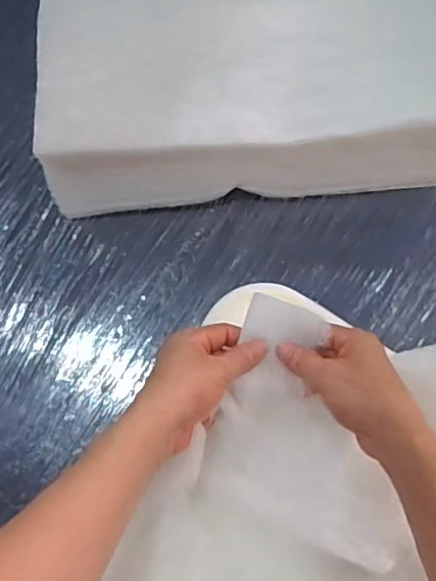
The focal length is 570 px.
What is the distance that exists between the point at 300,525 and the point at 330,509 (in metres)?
0.03

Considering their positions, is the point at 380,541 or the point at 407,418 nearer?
the point at 407,418

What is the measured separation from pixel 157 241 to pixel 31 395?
22.4 centimetres

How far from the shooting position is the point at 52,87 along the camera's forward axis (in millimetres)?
538

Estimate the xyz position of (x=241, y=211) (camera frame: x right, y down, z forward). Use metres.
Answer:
(0.028, -0.097, 0.686)

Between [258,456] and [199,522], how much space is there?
0.264ft

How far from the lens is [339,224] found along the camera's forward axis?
686mm

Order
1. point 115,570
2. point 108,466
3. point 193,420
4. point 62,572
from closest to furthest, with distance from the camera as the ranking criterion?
point 62,572, point 108,466, point 193,420, point 115,570

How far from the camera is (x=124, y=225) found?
0.68 meters

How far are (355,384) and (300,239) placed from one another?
0.24 m

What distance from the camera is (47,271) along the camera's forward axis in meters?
0.68

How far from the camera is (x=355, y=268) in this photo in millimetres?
681

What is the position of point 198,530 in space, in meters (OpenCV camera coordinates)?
(-0.019, 0.217, 0.558)

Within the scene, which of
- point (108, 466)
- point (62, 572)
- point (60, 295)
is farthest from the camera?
point (60, 295)

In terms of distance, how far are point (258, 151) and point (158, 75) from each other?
0.13 meters

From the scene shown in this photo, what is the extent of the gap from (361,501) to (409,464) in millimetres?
137

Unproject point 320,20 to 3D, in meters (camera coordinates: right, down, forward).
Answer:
(0.109, -0.287, 0.576)

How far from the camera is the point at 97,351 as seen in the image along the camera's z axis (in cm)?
66.3

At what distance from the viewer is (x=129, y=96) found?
55.2 cm

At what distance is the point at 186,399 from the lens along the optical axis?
1.601 ft

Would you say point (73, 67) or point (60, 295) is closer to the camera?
point (73, 67)

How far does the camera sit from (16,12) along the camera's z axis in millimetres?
709
